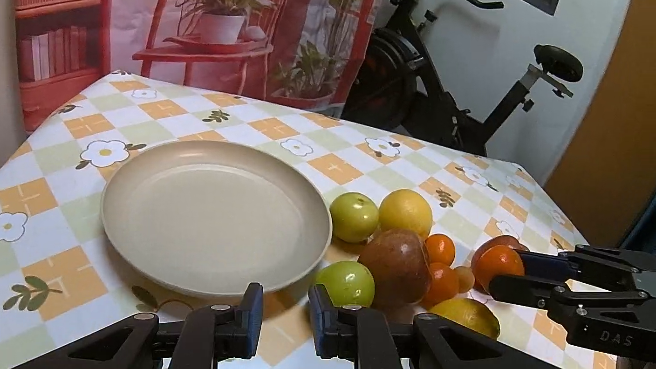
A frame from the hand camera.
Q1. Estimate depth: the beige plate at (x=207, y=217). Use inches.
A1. roughly 12 in

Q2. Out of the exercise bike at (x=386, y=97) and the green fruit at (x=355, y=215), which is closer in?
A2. the green fruit

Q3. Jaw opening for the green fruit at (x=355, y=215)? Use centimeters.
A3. roughly 4 cm

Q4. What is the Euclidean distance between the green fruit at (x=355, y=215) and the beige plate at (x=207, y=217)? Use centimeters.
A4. roughly 13 cm

